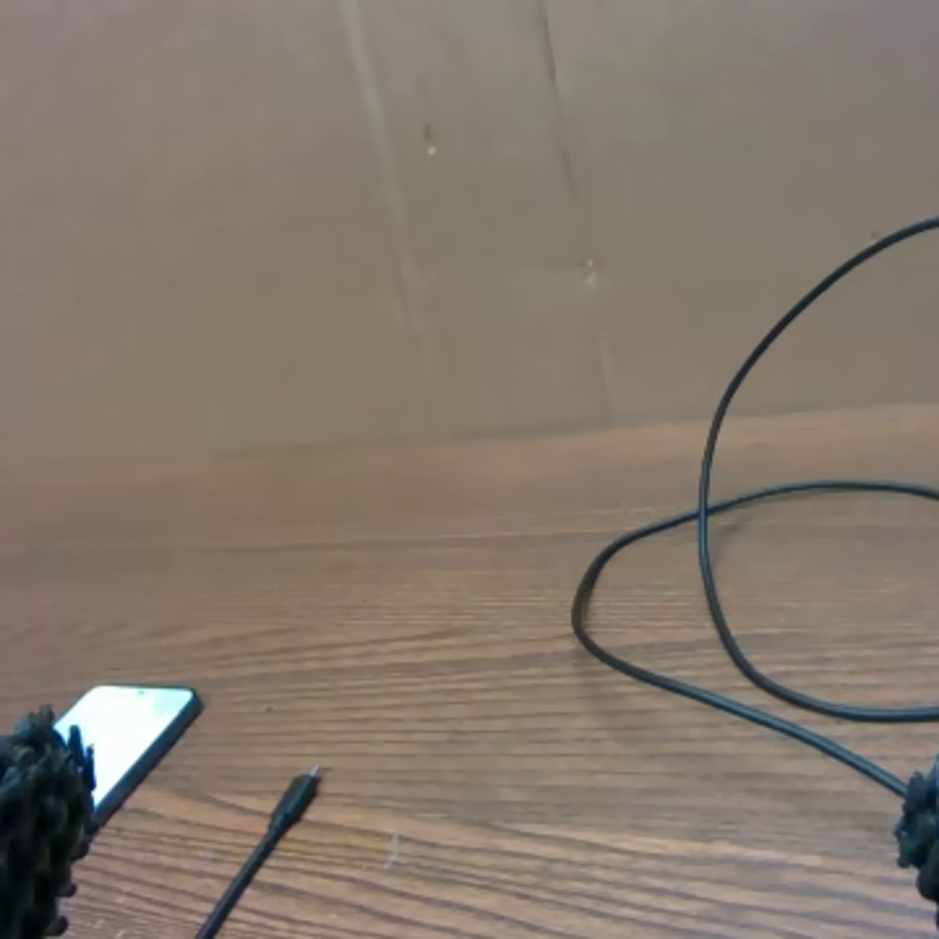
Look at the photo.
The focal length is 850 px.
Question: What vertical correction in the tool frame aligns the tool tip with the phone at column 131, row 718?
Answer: down: 9 in

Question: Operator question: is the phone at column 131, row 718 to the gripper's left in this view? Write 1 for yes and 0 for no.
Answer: 1

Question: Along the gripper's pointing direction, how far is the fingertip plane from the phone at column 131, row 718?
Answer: 10 in

